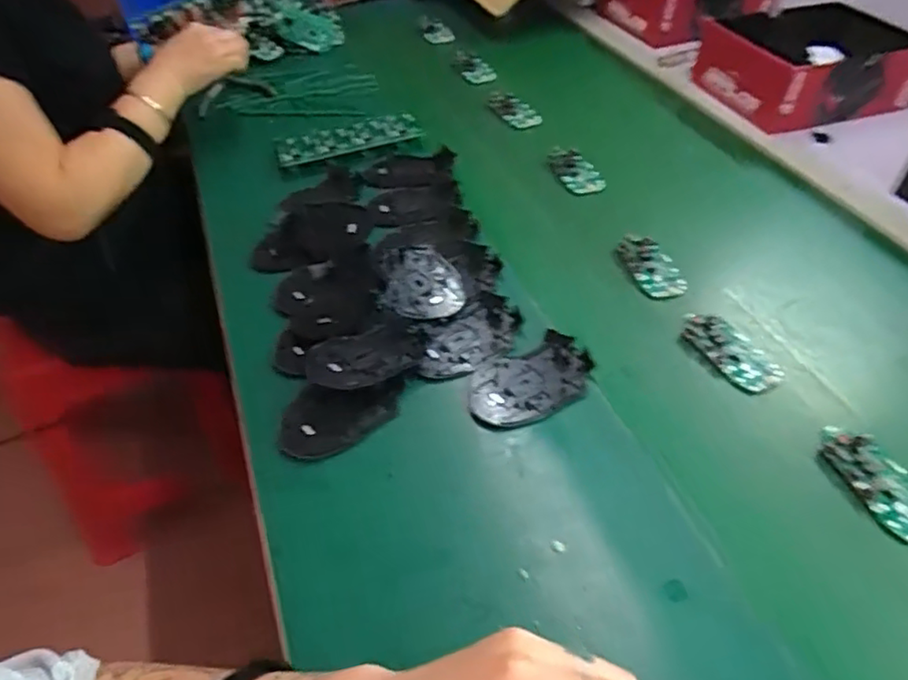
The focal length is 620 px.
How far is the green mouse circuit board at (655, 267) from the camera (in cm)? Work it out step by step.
Edges: (625, 236), (673, 299)
Real span ≈ 8.3 cm
Apparent span = √((673 - 625)² + (299 - 236)²) = 79 px
Distance = focal length × real span / apparent span = 620 × 8.3 / 79 = 65.1 cm
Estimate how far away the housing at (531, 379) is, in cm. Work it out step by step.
Edges: (472, 417), (588, 352)
Real span ≈ 11.6 cm
Apparent span = √((588 - 472)² + (417 - 352)²) = 133 px
Distance = focal length × real span / apparent span = 620 × 11.6 / 133 = 54.1 cm
